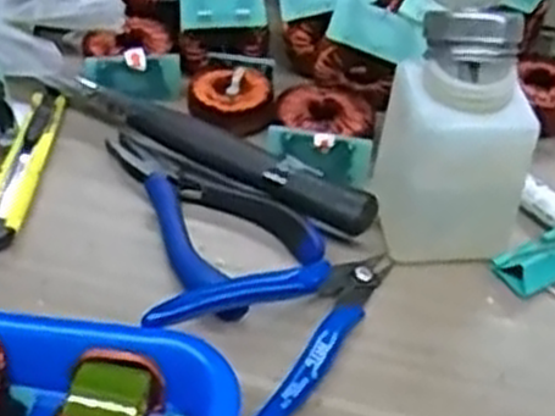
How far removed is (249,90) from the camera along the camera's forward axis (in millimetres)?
515

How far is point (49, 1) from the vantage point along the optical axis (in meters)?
0.51

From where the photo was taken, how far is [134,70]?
51.5cm

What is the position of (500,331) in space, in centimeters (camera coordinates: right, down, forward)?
(9.7, 5.4, 43.1)

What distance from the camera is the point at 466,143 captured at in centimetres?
40.4

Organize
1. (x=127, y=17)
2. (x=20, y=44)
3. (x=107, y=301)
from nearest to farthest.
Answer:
(x=107, y=301) < (x=20, y=44) < (x=127, y=17)

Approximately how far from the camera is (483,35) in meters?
0.40

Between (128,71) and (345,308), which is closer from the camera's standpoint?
(345,308)

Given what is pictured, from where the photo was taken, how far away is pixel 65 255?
1.464ft

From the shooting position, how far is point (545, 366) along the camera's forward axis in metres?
0.42

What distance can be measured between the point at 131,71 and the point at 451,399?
0.24m

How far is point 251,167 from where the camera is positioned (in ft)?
1.54

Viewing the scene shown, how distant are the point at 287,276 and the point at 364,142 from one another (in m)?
0.09

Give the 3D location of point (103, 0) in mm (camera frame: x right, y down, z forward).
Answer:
(-94, -112, 519)

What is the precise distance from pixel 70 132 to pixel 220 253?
11.9cm

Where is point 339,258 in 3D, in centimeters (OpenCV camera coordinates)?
(2.8, 2.3, 44.2)

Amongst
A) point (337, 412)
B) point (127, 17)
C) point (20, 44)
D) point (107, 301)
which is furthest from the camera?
point (127, 17)

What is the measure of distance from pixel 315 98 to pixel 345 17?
0.147 feet

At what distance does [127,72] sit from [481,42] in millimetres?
199

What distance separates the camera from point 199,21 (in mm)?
513

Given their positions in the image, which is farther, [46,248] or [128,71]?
[128,71]

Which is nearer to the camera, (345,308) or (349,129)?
(345,308)

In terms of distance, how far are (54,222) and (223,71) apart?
0.13m
